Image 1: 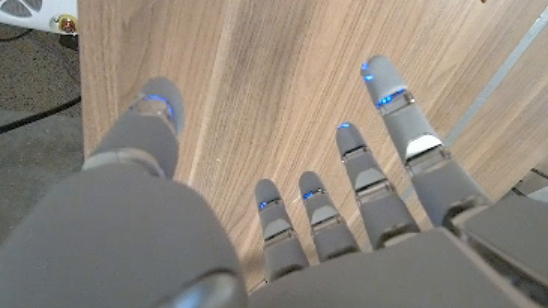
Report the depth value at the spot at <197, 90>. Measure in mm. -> ~324 mm.
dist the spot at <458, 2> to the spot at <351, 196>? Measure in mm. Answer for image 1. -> ~270 mm.
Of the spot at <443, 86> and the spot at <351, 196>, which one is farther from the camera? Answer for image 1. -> The spot at <351, 196>.
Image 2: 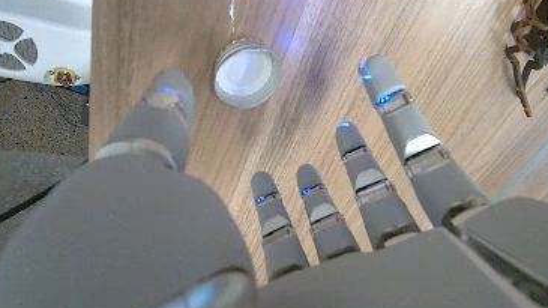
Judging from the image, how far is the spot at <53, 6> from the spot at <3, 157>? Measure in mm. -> ~722 mm.
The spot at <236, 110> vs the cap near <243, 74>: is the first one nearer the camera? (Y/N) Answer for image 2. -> N.
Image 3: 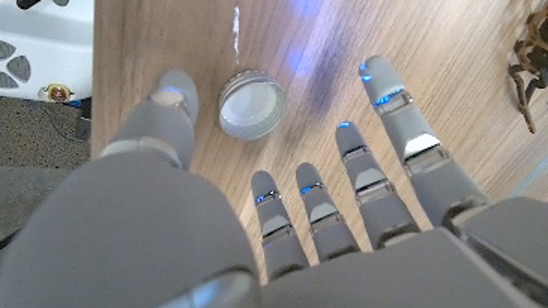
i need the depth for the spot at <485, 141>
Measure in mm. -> ~320 mm.
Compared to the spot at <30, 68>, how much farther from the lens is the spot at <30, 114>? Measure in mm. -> ~393 mm.
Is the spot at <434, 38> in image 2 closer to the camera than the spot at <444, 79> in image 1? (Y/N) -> Y.
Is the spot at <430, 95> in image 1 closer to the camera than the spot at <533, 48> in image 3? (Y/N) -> N.
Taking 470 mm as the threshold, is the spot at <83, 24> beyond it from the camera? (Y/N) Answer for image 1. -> N.
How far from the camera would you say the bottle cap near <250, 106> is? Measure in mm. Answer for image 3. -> ~198 mm.
